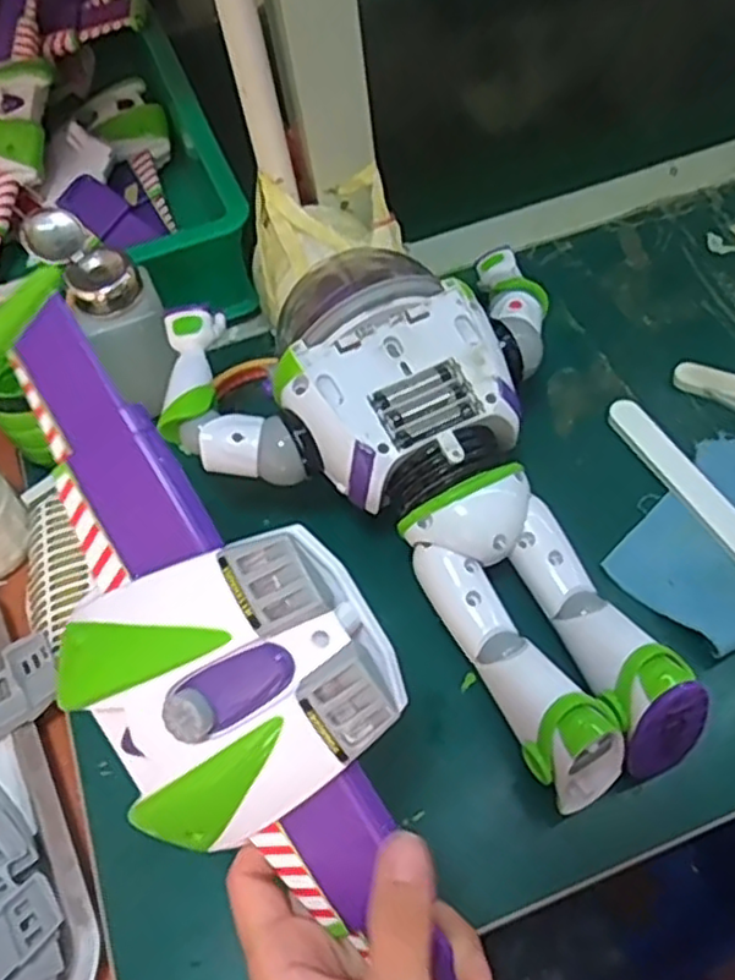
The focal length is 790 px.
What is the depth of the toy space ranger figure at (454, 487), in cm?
42.8
